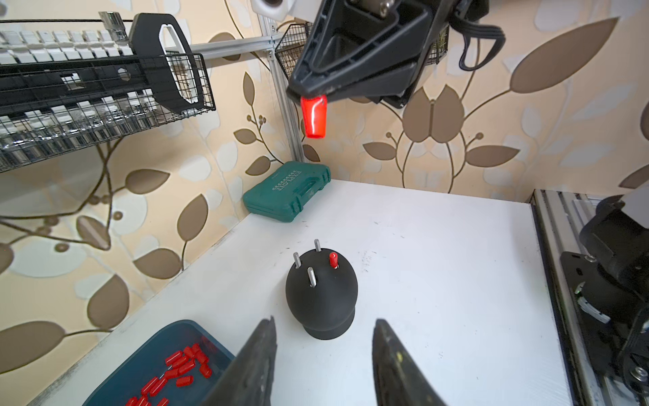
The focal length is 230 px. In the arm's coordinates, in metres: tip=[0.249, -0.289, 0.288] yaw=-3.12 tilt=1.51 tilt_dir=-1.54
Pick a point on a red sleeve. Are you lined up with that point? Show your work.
Red sleeve: pixel (313, 116)
Going straight down, the gripper lands: below the picture
Gap right in the picture ≈ 0.007 m
Gap up in the picture ≈ 0.074 m
Picture right, in the arm's axes = (cos(yaw), sin(yaw)) = (cos(-3.12), sin(-3.12)) = (-1.000, -0.022)
Picture up, in the arm's axes = (-sin(yaw), cos(yaw)) = (0.022, -1.000)
Move = gap right · picture right + gap up · picture up = 0.007 · (-1.000, -0.022) + 0.074 · (0.022, -1.000) = (-0.005, -0.074) m
Target = tip + move = (0.249, -0.289) + (-0.005, -0.074) = (0.244, -0.363) m
Length of the move = √((-0.005)² + (-0.074)²) = 0.074 m
Lined up (within 0.02 m)? 0.074 ≥ 0.02, so no
